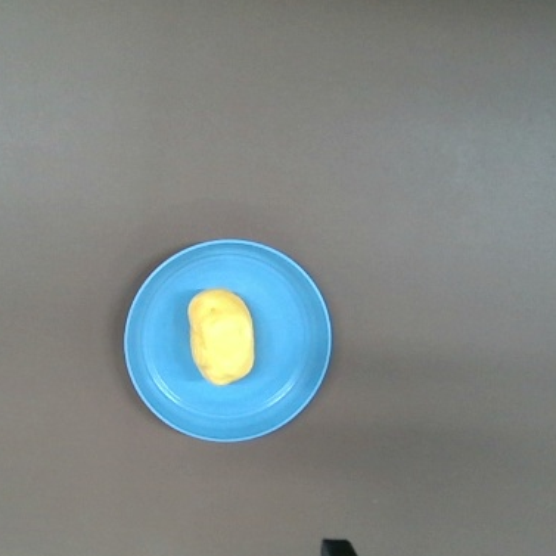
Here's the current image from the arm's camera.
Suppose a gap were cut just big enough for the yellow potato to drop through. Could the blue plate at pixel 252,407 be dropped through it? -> no
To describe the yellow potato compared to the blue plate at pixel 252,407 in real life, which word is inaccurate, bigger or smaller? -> bigger
